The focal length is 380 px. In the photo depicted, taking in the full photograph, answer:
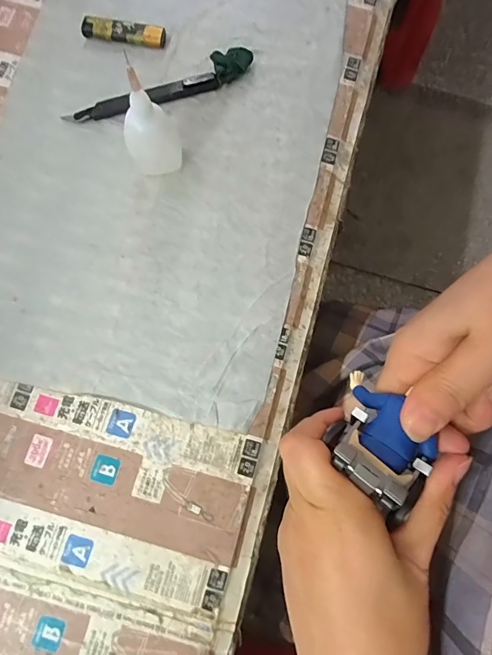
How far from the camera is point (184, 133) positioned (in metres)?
0.36

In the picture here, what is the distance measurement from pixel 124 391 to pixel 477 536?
0.25 metres

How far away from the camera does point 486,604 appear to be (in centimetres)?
15.9

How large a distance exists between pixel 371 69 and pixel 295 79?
8.0cm

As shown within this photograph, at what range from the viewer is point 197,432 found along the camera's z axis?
30.6 centimetres

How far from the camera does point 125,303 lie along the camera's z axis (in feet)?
1.08

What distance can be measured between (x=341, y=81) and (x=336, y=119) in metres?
0.04

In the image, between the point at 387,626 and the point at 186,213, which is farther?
the point at 186,213

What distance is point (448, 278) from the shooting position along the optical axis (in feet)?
3.38

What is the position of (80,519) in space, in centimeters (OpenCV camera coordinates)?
(-12.6, 14.6, 29.0)

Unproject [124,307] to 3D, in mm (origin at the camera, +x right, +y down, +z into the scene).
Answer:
(-104, -17, 327)

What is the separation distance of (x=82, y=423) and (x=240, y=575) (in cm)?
16.9

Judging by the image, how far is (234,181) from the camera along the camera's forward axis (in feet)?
1.16

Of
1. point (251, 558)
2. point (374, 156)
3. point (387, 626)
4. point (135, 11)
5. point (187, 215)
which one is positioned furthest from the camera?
point (374, 156)

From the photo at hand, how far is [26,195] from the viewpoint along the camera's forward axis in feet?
1.14

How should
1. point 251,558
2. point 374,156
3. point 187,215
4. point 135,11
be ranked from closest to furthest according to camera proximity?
point 251,558, point 187,215, point 135,11, point 374,156

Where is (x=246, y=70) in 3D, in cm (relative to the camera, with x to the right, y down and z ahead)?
(0.0, -25.0, 37.1)

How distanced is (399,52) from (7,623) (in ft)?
4.78

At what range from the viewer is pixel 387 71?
3.755 feet

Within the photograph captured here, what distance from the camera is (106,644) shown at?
27.2cm

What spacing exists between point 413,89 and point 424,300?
2.244ft

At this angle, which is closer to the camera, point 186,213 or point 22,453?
point 22,453

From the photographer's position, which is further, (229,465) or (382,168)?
(382,168)
